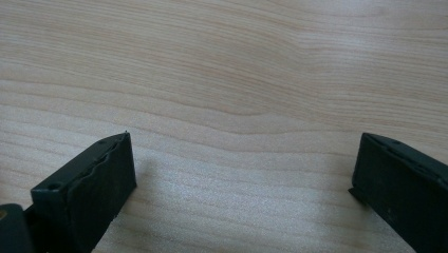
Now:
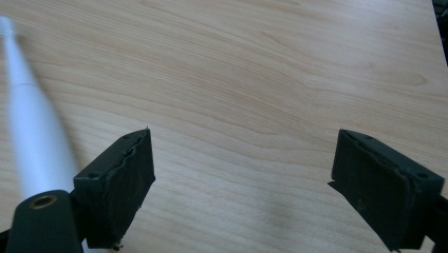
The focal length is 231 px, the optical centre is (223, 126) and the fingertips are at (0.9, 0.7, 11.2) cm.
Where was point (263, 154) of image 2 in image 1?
[244, 144]
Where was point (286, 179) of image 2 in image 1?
[278, 176]
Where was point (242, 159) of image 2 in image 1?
[214, 154]
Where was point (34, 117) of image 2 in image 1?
out of view
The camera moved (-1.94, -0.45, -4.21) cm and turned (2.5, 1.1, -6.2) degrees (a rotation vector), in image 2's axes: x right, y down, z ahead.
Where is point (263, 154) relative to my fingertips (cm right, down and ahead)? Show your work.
Same point in image 1: (244, 144)
Lens distortion: small
Without the rotation = (244, 144) rotated by (-2.5, -1.1, 6.2) degrees = (237, 156)
Parallax in x = 237 - 263 = -26 px
Pixels from centre = 237 - 223 = 14 px
Depth = (focal length · move right - pixels from centre · move ahead) / parallax = (231 · (-1.94) - 14 · (-4.21)) / (-26) = (-448.14 - (-58.94)) / (-26) = -389.2 / (-26) = 15.0 cm
Right of the camera = (x - centre x) · depth / focal length = (263 - 223) · 15.0 / 231 = 2.6 cm
Down from the camera = (y - centre y) · depth / focal length = (154 - 126) · 15.0 / 231 = 1.8 cm
Offset = (right, down, depth) - fingertips = (2.6, 1.8, 15.0) - (0.9, 0.7, 11.2) = (1.7, 1.1, 3.8) cm
Between the fingers? no
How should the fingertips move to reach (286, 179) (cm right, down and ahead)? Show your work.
Same point in image 1: (278, 176)
Lens distortion: small
Without the rotation = (278, 176) rotated by (-2.5, -1.1, 6.2) degrees = (268, 192)
Parallax in x = 268 - 286 = -18 px
Pixels from centre = 268 - 223 = 45 px
Depth = (focal length · move right - pixels from centre · move ahead) / parallax = (231 · (-1.94) - 45 · (-4.21)) / (-18) = (-448.14 - (-189.45)) / (-18) = -258.69 / (-18) = 14.4 cm
Right of the camera = (x - centre x) · depth / focal length = (286 - 223) · 14.4 / 231 = 3.9 cm
Down from the camera = (y - centre y) · depth / focal length = (179 - 126) · 14.4 / 231 = 3.3 cm
Offset = (right, down, depth) - fingertips = (3.9, 3.3, 14.4) - (0.9, 0.7, 11.2) = (3.0, 2.6, 3.2) cm
Between the fingers? no
